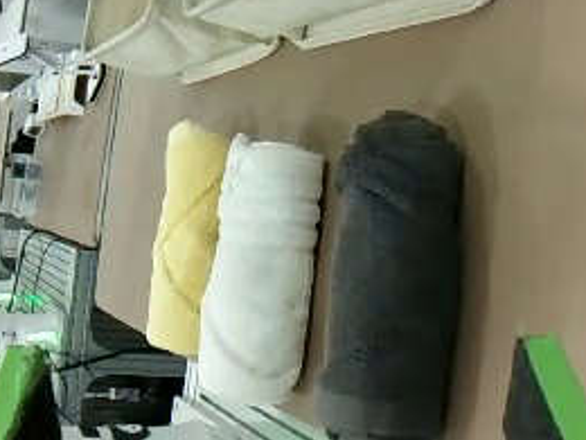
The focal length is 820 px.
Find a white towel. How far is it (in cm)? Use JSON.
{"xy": [262, 269], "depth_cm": 62.6}
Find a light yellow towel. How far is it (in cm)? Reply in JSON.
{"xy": [183, 235], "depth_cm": 77.4}
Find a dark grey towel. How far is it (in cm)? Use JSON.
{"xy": [393, 280], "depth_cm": 46.7}
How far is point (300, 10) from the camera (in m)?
0.599
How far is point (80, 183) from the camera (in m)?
2.287
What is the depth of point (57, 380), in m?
2.150
